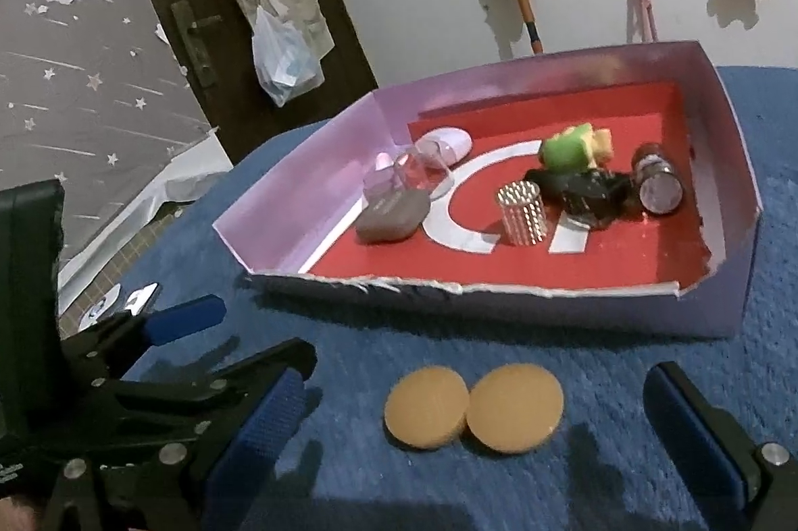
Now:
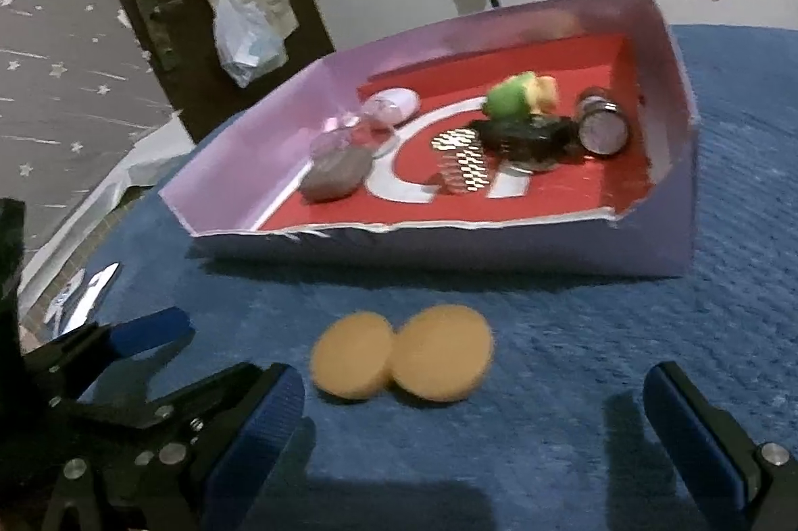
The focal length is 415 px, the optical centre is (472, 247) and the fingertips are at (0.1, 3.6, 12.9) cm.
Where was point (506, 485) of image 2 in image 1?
[570, 528]
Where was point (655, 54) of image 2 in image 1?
[704, 105]
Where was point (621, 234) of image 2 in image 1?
[684, 305]
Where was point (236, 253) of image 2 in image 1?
[291, 291]
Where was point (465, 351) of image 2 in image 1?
[538, 409]
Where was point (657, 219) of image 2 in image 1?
[716, 293]
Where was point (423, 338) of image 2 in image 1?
[497, 395]
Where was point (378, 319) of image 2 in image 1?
[451, 374]
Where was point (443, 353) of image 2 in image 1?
[517, 411]
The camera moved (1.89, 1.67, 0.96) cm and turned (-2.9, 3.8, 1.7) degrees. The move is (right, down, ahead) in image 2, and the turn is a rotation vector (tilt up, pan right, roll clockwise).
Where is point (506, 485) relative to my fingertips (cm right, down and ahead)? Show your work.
Match in image 1: (570, 528)
Lens distortion: too large to triangulate
Depth ≈ 11.5 cm
Right of the camera ≈ 1.1 cm
Down from the camera ≈ 7.5 cm
From the fingertips = (right, down, depth) − fingertips = (1.1, 7.5, 11.5) − (0.1, 3.6, 12.9) = (1.0, 3.9, -1.4) cm
Between the fingers? no
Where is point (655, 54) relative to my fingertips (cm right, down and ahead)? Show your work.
Match in image 1: (704, 105)
Lens distortion: too large to triangulate
Depth ≈ 25.3 cm
Right of the camera ≈ 13.1 cm
Down from the camera ≈ -13.8 cm
From the fingertips = (right, down, depth) − fingertips = (13.1, -13.8, 25.3) − (0.1, 3.6, 12.9) = (13.0, -17.4, 12.4) cm
Between the fingers? no
